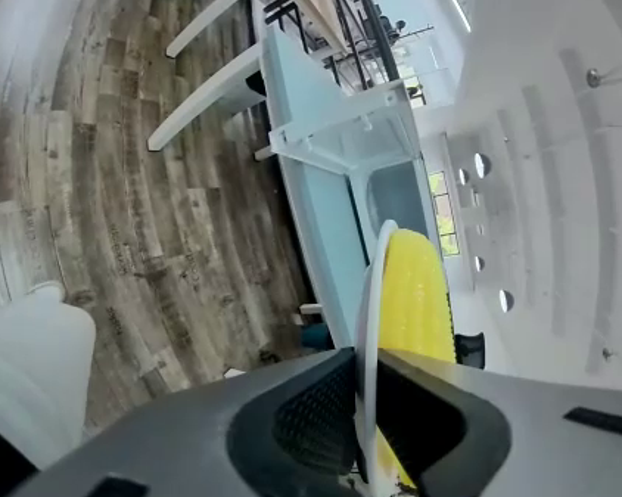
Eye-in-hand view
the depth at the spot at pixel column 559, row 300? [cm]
Approximately 294.0 centimeters.
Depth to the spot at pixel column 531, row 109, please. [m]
It's about 2.655 meters away.
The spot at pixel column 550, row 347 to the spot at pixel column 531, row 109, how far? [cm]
I get 537.8 centimeters.
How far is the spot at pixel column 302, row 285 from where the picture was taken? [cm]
Roughly 168.1 centimeters.
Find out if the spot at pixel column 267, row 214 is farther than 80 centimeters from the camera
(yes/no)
yes
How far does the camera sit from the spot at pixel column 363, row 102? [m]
Roughly 0.283 meters from the viewpoint.
